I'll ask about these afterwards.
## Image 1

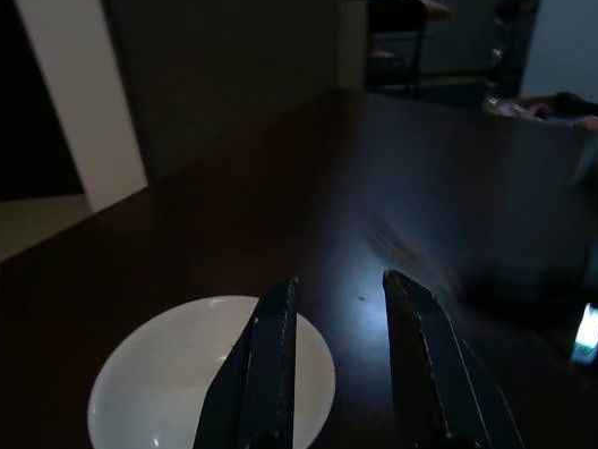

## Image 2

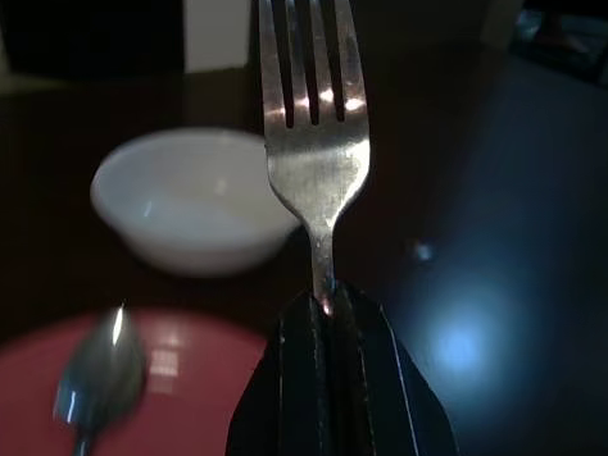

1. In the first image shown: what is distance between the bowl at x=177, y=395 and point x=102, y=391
5.0 cm.
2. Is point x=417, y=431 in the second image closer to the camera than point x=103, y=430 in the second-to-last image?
Yes.
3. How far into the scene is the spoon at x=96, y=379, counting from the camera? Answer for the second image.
22.7 cm.
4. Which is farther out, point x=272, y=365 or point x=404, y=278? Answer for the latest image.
Point x=404, y=278.
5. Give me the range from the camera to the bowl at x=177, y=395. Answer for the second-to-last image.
31.7 cm.
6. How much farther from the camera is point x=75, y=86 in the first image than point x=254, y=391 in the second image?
79.7 cm.
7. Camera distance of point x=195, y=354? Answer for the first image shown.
33.5 cm.
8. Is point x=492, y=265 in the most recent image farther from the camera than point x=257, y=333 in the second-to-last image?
Yes.
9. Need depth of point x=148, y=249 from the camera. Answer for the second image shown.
28.9 cm.
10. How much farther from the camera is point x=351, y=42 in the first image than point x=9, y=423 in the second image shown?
80.3 cm.
